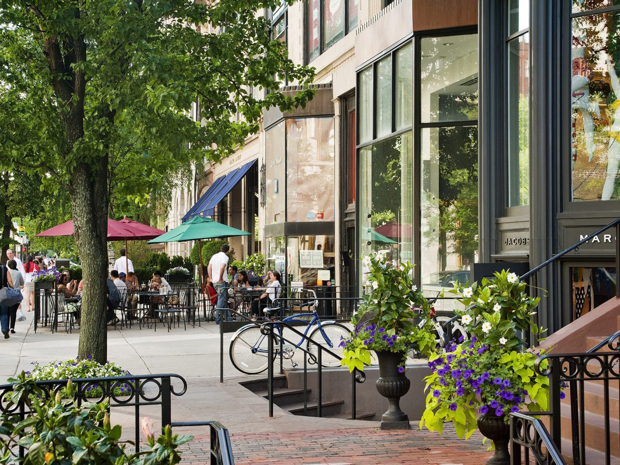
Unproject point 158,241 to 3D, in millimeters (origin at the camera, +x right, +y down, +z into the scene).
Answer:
(-4398, 264, 22536)

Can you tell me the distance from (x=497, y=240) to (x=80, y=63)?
6307 millimetres

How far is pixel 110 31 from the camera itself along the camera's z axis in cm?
909

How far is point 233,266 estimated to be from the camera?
968 inches

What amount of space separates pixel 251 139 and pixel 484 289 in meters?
24.5

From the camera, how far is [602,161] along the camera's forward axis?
9.72 m

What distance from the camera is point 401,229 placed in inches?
603

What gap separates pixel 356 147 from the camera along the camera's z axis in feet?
57.4

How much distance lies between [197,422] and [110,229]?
16.2 meters

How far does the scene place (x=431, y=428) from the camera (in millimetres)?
6405

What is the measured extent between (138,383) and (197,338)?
11.4m

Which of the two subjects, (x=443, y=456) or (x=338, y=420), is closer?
(x=443, y=456)

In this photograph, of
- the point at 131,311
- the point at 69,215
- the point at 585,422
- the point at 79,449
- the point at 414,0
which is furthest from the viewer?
the point at 69,215

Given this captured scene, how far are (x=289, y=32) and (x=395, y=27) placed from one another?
10.2m

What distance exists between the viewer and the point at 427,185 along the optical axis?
14538 millimetres

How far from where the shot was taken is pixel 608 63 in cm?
977

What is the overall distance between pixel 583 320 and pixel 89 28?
663 centimetres

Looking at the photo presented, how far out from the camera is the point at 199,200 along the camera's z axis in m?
36.8

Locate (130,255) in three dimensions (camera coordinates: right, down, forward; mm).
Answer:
(-6709, 860, 28935)

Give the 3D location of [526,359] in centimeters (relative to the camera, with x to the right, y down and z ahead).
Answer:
(160, 94, 577)

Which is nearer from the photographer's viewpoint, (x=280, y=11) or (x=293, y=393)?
(x=293, y=393)

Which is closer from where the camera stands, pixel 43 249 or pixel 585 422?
pixel 585 422

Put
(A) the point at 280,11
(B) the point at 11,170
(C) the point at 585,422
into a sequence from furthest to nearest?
1. (A) the point at 280,11
2. (B) the point at 11,170
3. (C) the point at 585,422
